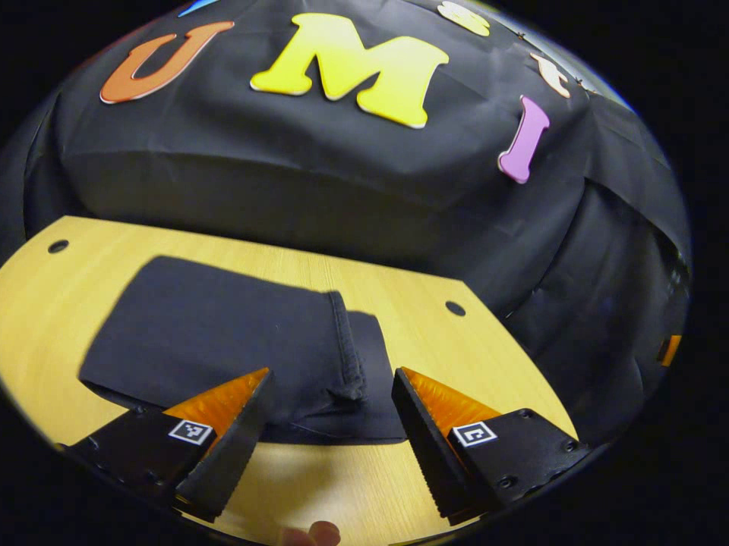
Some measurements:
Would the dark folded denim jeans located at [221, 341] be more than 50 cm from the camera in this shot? no
